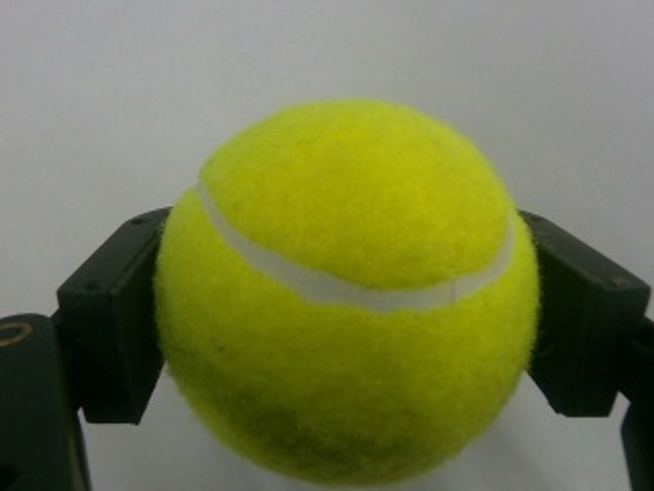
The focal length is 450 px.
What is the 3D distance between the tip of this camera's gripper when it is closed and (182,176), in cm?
8.3

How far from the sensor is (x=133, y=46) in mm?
175

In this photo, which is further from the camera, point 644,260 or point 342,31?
point 342,31

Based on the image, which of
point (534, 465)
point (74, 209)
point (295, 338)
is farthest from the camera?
point (74, 209)

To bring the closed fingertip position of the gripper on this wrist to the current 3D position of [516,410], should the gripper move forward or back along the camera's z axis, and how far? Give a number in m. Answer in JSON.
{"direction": "forward", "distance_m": 0.031}

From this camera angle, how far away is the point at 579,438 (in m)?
0.142

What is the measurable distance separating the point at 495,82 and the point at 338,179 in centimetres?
12.4

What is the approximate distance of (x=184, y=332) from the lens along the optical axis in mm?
69

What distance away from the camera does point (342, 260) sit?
0.061 metres

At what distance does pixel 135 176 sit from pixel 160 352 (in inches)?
4.02

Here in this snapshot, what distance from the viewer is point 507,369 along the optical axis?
0.227ft

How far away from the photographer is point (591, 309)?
0.243ft

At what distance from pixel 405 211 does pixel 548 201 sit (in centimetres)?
11.2

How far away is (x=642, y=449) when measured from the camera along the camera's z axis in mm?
68

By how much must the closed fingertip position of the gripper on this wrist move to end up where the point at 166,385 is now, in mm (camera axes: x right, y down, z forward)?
(-58, 42, 38)

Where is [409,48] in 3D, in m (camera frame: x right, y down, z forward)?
(0.031, -0.074, 0.168)

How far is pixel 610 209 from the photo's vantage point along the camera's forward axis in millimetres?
153

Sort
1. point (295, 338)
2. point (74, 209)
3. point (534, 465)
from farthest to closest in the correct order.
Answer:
point (74, 209) > point (534, 465) > point (295, 338)

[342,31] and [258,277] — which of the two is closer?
[258,277]

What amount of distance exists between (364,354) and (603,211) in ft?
0.427

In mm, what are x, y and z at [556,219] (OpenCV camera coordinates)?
(77, -9, 154)

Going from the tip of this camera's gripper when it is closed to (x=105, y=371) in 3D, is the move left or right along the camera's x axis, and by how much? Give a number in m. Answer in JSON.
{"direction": "left", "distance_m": 0.038}

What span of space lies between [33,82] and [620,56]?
0.224 m

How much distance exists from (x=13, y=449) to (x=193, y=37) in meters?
0.166

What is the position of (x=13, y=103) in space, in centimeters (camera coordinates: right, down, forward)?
(-12.9, -5.8, 17.3)

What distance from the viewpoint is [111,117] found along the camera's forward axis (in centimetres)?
17.0
